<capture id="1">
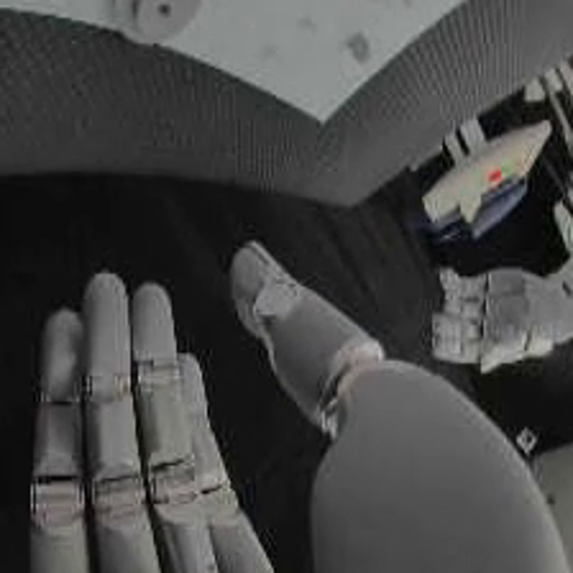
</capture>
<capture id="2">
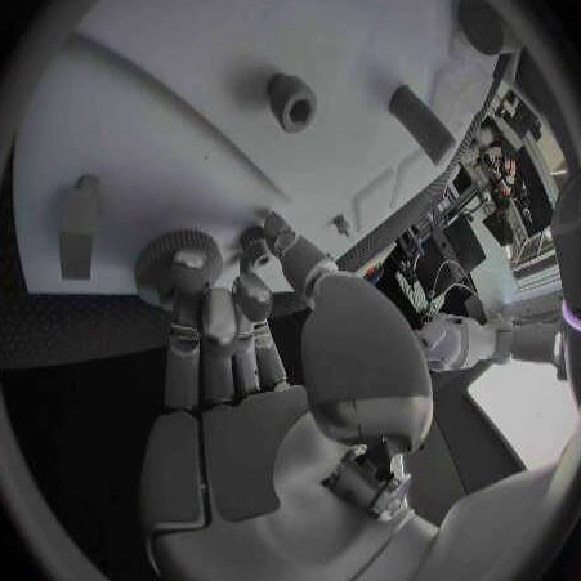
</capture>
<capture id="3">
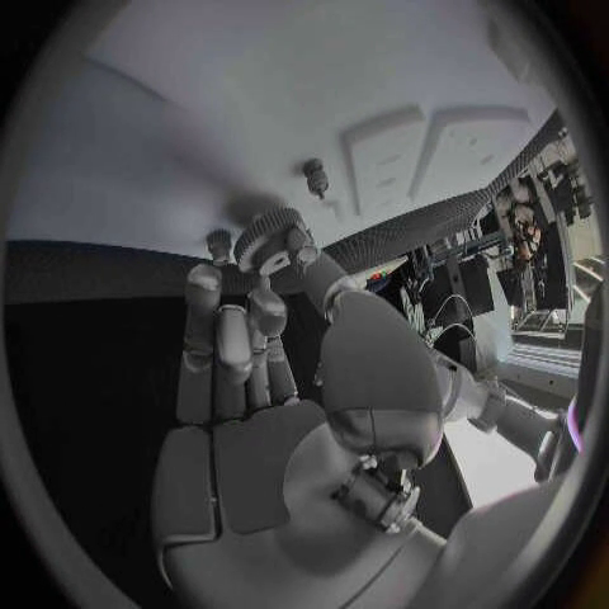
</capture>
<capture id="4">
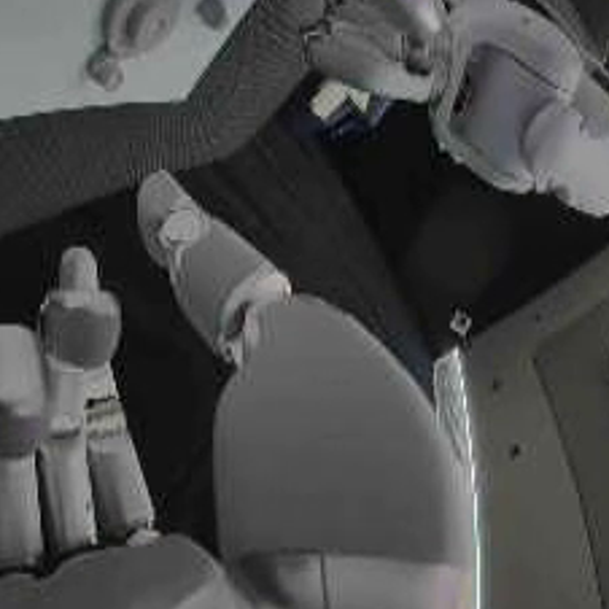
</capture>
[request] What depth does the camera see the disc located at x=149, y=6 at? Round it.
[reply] around 17 centimeters
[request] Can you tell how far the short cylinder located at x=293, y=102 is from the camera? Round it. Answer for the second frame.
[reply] around 4 centimeters
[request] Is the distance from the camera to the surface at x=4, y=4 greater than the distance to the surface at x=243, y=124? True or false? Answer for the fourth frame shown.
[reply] false
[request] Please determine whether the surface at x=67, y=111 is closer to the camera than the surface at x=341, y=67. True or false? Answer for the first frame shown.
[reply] true
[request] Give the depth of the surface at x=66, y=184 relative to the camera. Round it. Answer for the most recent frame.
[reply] around 28 centimeters
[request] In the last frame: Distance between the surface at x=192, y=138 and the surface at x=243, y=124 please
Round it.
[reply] around 17 centimeters
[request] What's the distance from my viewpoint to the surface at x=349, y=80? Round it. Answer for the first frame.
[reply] around 40 centimeters
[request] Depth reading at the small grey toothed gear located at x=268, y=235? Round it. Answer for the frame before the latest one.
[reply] around 11 centimeters
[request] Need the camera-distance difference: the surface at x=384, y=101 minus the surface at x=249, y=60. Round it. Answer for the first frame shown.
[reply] around 18 centimeters
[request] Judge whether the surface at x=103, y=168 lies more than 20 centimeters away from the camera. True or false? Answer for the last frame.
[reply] true
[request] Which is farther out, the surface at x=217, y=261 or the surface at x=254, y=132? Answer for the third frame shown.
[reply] the surface at x=217, y=261
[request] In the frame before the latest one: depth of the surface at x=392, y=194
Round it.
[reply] around 15 centimeters
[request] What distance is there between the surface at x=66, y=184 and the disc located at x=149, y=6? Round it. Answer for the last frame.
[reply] around 18 centimeters
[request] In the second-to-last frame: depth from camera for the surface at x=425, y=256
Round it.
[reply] around 89 centimeters
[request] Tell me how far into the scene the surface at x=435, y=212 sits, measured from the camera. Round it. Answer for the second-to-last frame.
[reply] around 23 centimeters
